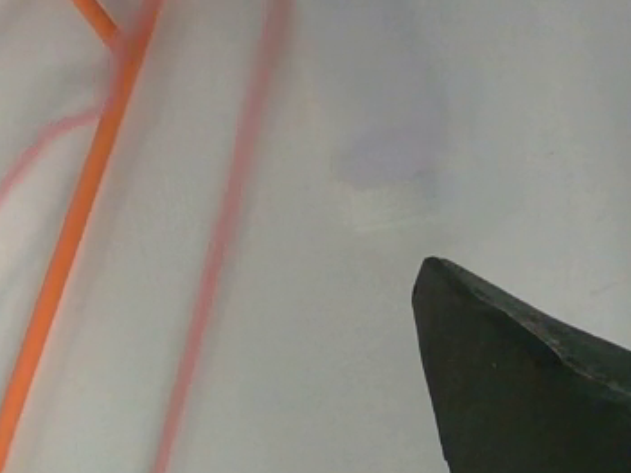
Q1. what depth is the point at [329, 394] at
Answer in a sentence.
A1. The estimated depth of the point at [329, 394] from the camera is 23.5 cm.

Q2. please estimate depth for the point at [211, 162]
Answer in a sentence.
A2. The z-distance from the camera to the point at [211, 162] is 24.5 cm.

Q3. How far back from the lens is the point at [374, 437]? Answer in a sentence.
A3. The camera sees the point at [374, 437] at a depth of 23.3 cm.

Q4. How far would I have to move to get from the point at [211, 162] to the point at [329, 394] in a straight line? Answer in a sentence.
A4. The point at [329, 394] lies at a distance from the point at [211, 162] of about 8.0 cm.

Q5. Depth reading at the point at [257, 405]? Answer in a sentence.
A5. The camera sees the point at [257, 405] at a depth of 23.7 cm.

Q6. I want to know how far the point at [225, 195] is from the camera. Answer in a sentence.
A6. The picture puts the point at [225, 195] at a depth of 24.3 cm.

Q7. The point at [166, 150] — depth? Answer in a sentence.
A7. The point at [166, 150] has a depth from the camera of 24.7 cm.

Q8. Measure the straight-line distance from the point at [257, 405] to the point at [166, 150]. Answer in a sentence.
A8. A string stretched from the point at [257, 405] to the point at [166, 150] would measure 8.5 cm.

